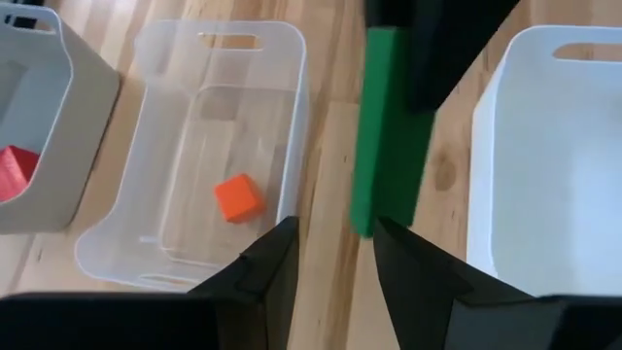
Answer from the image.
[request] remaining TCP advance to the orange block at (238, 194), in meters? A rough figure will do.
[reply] Approx. 0.14 meters.
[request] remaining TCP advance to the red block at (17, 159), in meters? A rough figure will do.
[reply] Approx. 0.18 meters.
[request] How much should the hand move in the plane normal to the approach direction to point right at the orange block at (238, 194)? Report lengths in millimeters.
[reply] The gripper should go 71 millimeters to the left and 44 millimeters down.
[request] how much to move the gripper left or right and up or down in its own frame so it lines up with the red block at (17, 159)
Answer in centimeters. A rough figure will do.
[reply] To line the gripper up with the red block at (17, 159) in its own frame, it should move 29 centimeters to the left and 3 centimeters down.
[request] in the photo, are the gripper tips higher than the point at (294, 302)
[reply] Yes.
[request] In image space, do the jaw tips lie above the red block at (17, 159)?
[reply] No.
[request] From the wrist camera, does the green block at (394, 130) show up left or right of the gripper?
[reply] Right!
